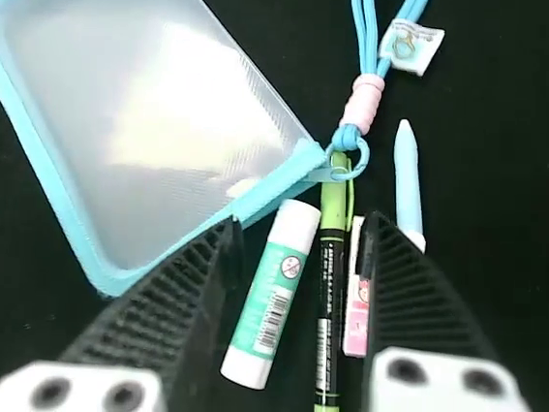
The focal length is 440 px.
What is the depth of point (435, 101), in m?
0.231
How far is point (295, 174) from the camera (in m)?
0.208
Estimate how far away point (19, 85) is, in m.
0.271
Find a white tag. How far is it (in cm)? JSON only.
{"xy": [411, 44], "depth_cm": 23.2}
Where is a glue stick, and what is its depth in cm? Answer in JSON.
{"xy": [247, 364], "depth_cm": 19.1}
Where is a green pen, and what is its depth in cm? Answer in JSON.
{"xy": [333, 191], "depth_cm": 21.5}
